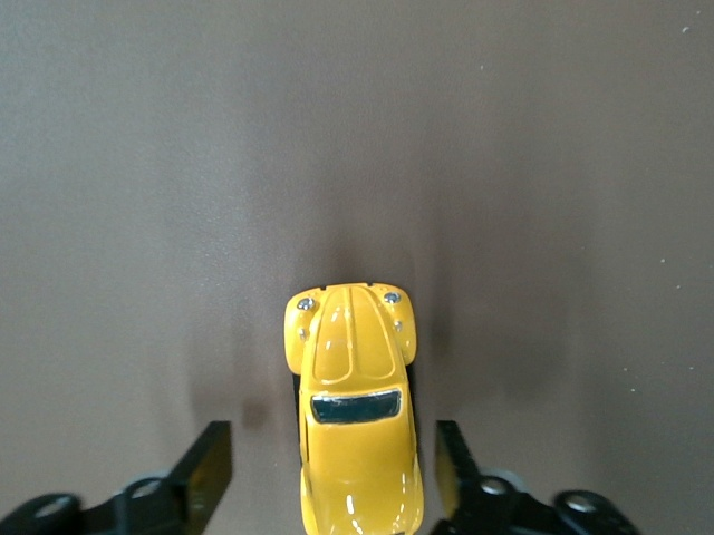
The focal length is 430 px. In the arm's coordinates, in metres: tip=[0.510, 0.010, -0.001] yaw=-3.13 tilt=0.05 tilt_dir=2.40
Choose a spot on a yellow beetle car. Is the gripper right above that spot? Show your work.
Yellow beetle car: pixel (350, 333)
Spot straight below the gripper: (333, 435)
Gap right in the image ≈ 0.007 m
Gap up in the image ≈ 0.044 m
Image right, in the arm's axes = (cos(yaw), sin(yaw)) = (cos(-3.13), sin(-3.13)) = (-1.000, -0.012)
Image up, in the arm's axes = (-sin(yaw), cos(yaw)) = (0.012, -1.000)
Move = gap right · image right + gap up · image up = 0.007 · (-1.000, -0.012) + 0.044 · (0.012, -1.000) = (-0.006, -0.044) m
New position = tip + move = (0.510, 0.010) + (-0.006, -0.044) = (0.504, -0.034) m
Length of the move = √((-0.006)² + (-0.044)²) = 0.044 m
Lined up (within 0.02 m)? 0.044 ≥ 0.02, so no
